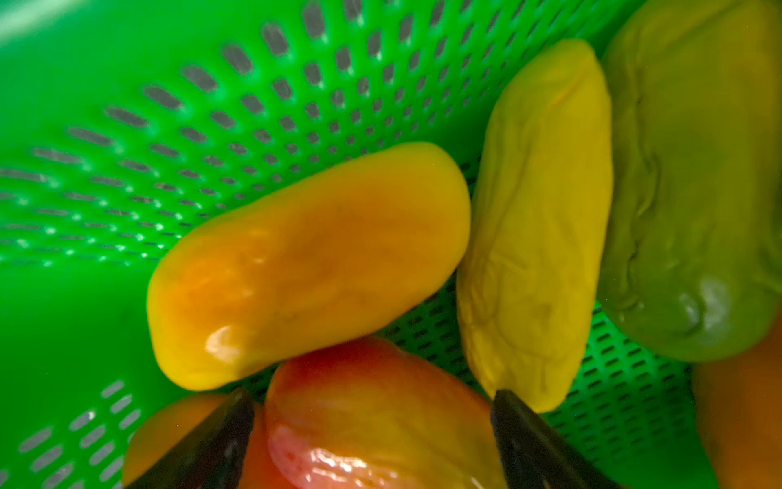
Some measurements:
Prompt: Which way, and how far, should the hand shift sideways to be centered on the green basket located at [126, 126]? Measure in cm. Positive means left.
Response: 5.9

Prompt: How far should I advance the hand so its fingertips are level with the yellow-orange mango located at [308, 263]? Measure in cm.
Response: 0.7

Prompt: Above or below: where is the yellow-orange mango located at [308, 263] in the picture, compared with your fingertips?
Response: above

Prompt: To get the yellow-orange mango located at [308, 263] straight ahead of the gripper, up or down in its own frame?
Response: up

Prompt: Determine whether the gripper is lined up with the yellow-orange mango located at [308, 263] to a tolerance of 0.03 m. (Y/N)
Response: N

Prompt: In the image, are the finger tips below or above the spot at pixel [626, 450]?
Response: above

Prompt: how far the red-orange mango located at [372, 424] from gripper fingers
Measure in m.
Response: 0.011

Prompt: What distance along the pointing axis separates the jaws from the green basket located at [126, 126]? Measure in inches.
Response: 0.2

